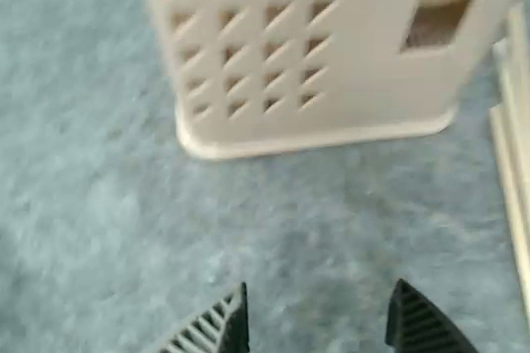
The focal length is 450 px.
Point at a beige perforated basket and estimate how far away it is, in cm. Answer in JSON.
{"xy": [282, 65], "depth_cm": 17.3}
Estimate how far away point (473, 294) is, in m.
0.20
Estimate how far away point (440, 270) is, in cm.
20.0
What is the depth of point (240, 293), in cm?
12.1
